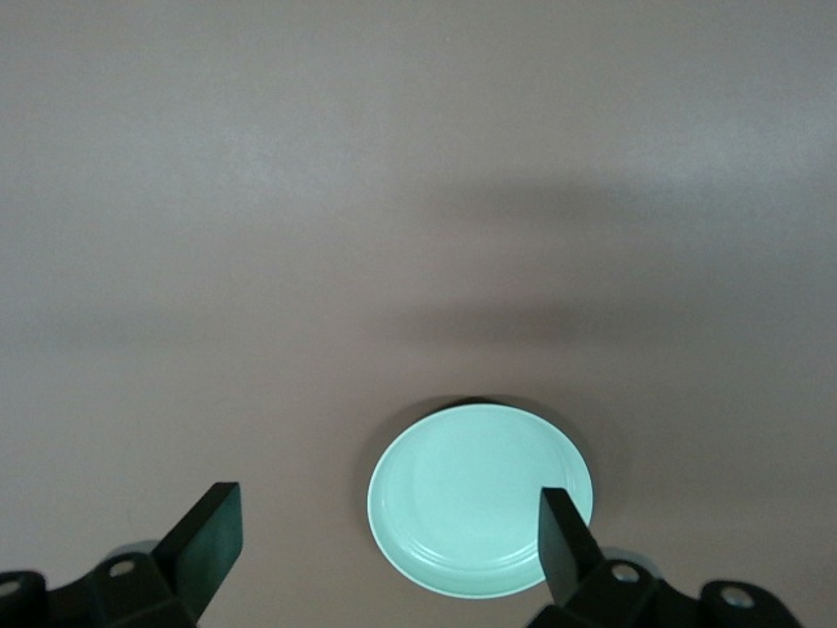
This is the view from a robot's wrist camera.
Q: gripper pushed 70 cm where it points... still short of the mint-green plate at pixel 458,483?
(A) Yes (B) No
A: (B)
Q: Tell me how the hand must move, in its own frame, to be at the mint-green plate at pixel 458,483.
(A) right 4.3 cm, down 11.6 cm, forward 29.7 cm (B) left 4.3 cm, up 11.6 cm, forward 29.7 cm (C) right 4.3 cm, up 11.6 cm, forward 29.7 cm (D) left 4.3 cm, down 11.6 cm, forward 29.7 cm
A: (A)
